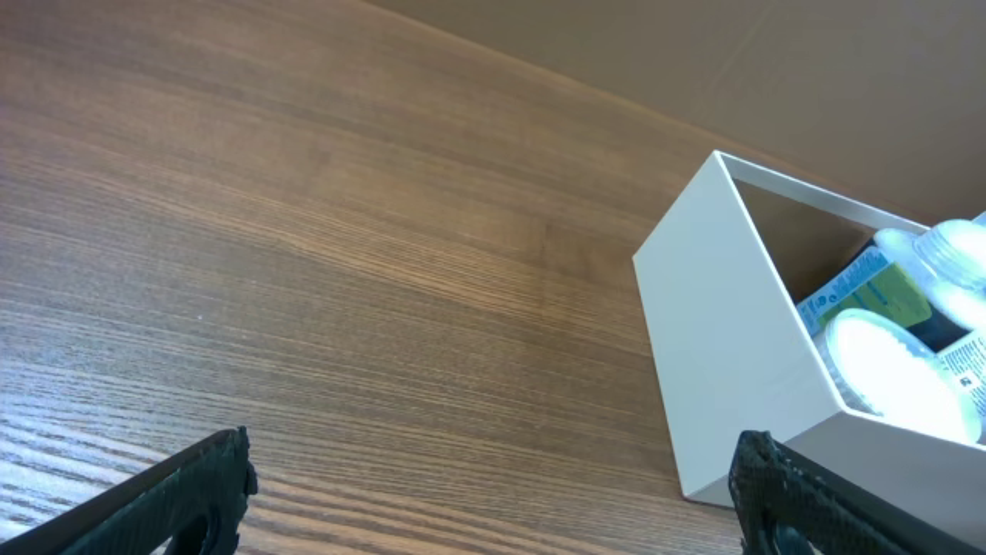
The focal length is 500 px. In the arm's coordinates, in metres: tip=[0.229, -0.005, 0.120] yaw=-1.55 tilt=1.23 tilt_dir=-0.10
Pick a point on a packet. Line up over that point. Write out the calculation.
Packet: at (863, 285)
Where the gripper would land: below the picture
Error right in the picture ≈ 0.282 m
Error up in the picture ≈ 0.184 m
Picture right, in the arm's axes = (cos(yaw), sin(yaw)) = (cos(-1.55), sin(-1.55)) = (0.021, -1.000)
Picture up, in the arm's axes = (-sin(yaw), cos(yaw)) = (1.000, 0.021)
Move = error right * picture right + error up * picture up = 0.282 * (0.021, -1.000) + 0.184 * (1.000, 0.021) = (0.190, -0.278) m
New position = tip + move = (0.229, -0.005) + (0.190, -0.278) = (0.419, -0.283) m
Distance to move = sqrt(0.190^2 + (-0.278)^2) = 0.337 m
Lined up to begin with (within 0.02 m)? 0.337 >= 0.02, so no
